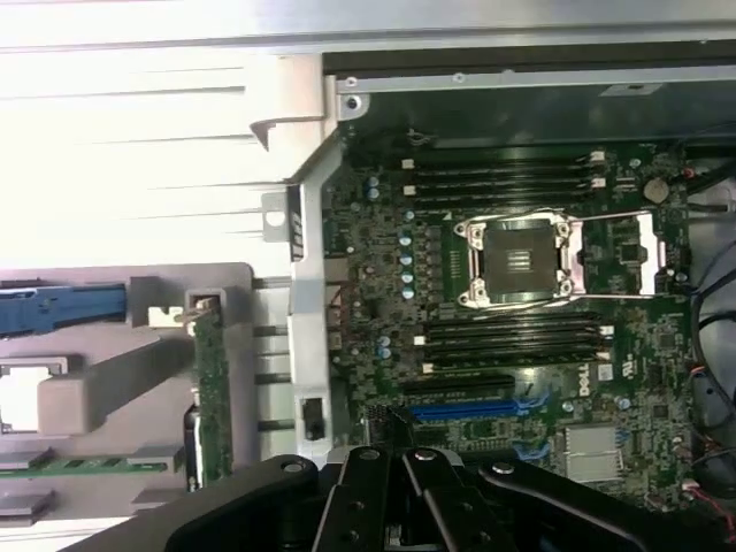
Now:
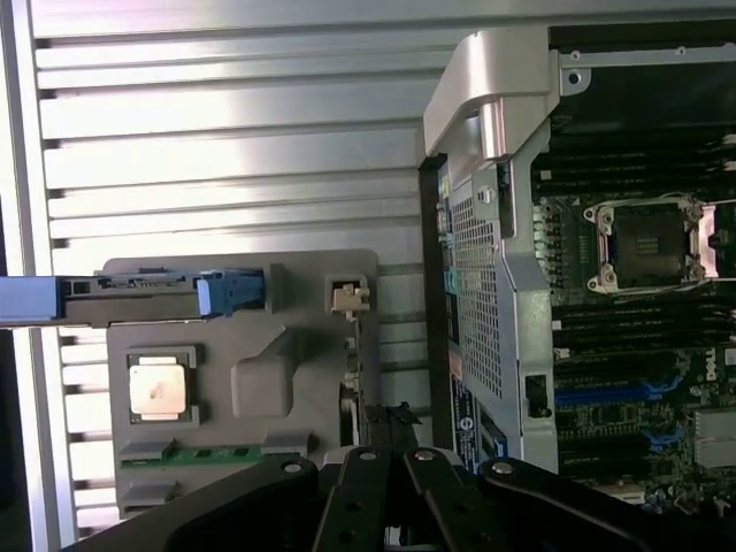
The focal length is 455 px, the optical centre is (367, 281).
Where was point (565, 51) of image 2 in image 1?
[341, 77]
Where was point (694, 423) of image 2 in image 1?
[564, 439]
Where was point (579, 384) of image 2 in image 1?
[450, 399]
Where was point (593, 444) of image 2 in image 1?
[465, 458]
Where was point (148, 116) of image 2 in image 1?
[27, 129]
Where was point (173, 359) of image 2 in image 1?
[45, 369]
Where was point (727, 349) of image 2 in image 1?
[600, 364]
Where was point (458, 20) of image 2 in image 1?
[334, 34]
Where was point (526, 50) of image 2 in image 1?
[299, 76]
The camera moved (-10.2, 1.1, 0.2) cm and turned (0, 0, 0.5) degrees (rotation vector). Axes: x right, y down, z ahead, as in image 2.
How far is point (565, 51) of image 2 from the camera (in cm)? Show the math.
Match in image 1: (341, 77)
Lens distortion: small
With the camera's turn undone = (341, 77) rotated by (0, 0, -0.5) degrees = (339, 77)
Shift in x = 339 - 565 = -226 px
Pixels from centre = 339 - 367 = -28 px
Depth = (focal length * move right - pixels from centre * move ahead) / shift = (455 * (-10.2) - (-28) * 0.2) / (-226) = (-4641 - (-5.6)) / (-226) = -4635.4 / (-226) = 20.5 cm
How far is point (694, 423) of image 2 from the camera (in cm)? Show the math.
Match in image 1: (564, 439)
Lens distortion: small
With the camera's turn undone = (564, 439) rotated by (0, 0, -0.5) degrees = (565, 437)
Shift in x = 565 - 694 = -129 px
Pixels from centre = 565 - 367 = 198 px
Depth = (focal length * move right - pixels from centre * move ahead) / shift = (455 * (-10.2) - 198 * 0.2) / (-129) = (-4641 - 39.6) / (-129) = -4680.6 / (-129) = 36.3 cm
